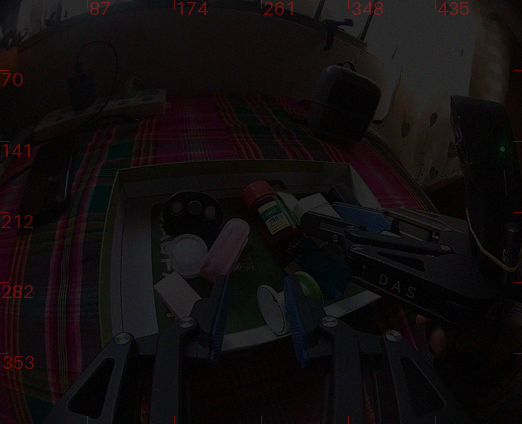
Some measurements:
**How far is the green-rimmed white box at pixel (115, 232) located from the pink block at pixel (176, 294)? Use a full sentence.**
The distance from the green-rimmed white box at pixel (115, 232) to the pink block at pixel (176, 294) is 7.1 centimetres.

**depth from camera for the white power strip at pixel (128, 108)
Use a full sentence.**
The camera is separated from the white power strip at pixel (128, 108) by 26.1 centimetres.

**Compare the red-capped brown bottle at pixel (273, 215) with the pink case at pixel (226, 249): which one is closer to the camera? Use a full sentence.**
The red-capped brown bottle at pixel (273, 215) and the pink case at pixel (226, 249) differ in depth, and the closer of them is the pink case.

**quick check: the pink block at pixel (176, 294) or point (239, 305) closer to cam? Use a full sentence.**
When the pink block at pixel (176, 294) and point (239, 305) are compared by distance to the camera, the closer is the pink block at pixel (176, 294).

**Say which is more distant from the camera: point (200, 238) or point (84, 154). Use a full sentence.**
Comparing how far point (200, 238) and point (84, 154) are from the camera, the farther is point (84, 154).

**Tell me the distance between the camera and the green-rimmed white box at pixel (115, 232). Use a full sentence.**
The depth of the green-rimmed white box at pixel (115, 232) is 13.2 centimetres.

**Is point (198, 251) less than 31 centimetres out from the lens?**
yes

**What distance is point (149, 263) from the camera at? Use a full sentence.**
Measured from the camera, point (149, 263) is 14.1 centimetres away.

